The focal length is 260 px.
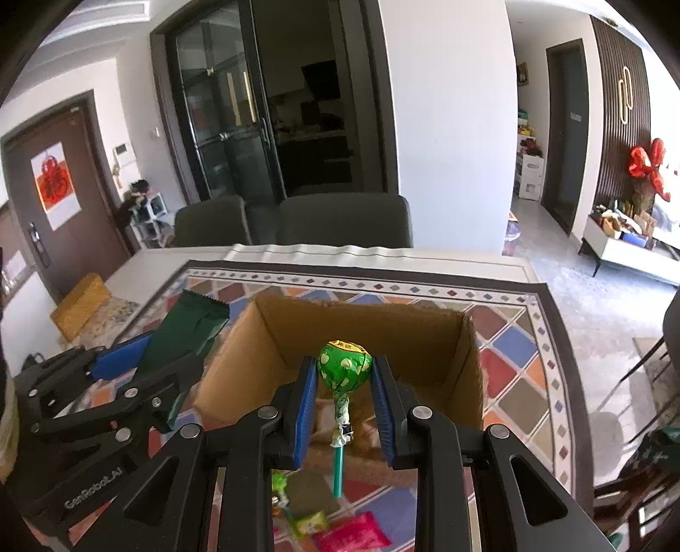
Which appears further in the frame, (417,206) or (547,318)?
(417,206)

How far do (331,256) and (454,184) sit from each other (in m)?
0.878

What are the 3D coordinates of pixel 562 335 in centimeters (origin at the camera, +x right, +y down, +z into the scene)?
(38.1, 7.4, 33.6)

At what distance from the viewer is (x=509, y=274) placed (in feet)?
1.579

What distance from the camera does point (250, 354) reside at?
0.276 meters

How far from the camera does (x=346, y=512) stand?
0.701 feet

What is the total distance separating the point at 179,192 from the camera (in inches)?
63.25

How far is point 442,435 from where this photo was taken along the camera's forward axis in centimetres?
6.5

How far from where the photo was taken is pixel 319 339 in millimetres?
298

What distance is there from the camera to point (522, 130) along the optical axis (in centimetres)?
232.2

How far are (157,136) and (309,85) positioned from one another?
7.045ft

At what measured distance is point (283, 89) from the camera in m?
2.616

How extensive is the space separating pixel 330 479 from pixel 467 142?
1294 mm

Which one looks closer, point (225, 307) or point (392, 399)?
point (392, 399)

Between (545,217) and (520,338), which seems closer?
(520,338)

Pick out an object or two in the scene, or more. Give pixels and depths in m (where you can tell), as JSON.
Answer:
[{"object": "yellow box", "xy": [80, 305]}, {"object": "green lollipop", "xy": [344, 366], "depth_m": 0.109}]

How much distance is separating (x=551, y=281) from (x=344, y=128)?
9.013 feet

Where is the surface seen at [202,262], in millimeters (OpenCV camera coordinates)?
(-418, -90, 696)
